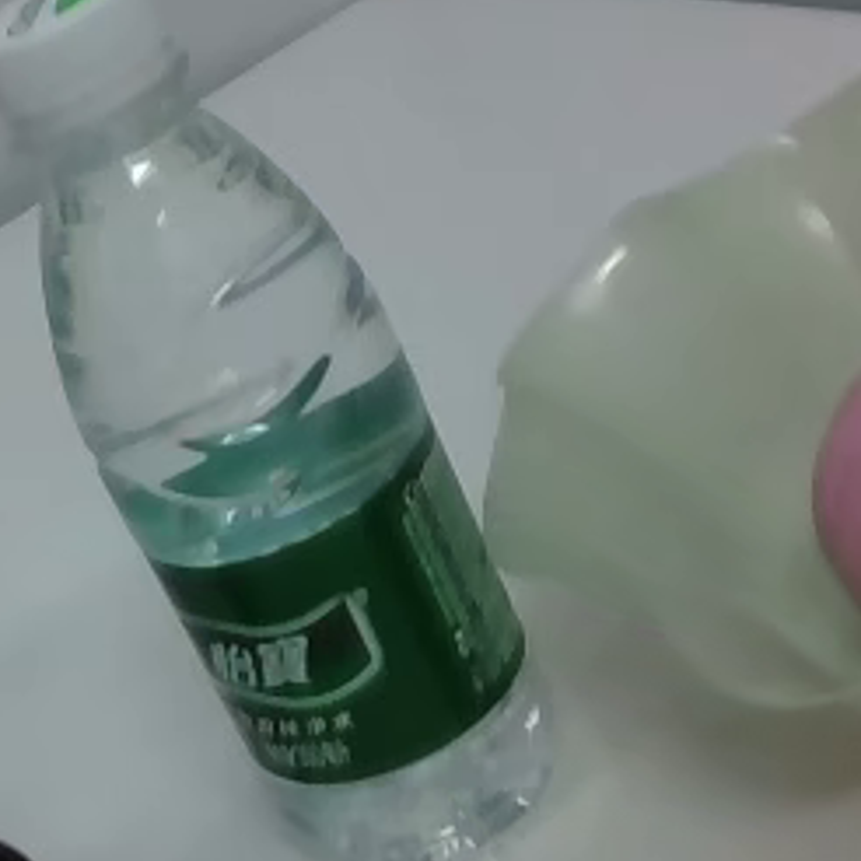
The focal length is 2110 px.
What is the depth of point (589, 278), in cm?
46.1
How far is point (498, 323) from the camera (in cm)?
59.0
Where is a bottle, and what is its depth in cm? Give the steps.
Position in the image: (232, 369)
Edge pixels: (110, 492), (401, 346)
Size in pixels = √((401 - 110)² + (492 - 346)²) = 326 px
Physical size ≈ 5.8 cm
Distance = focal length × physical size / size in pixels = 2110 × 5.8 / 326 = 37.5 cm
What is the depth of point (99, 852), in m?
0.468
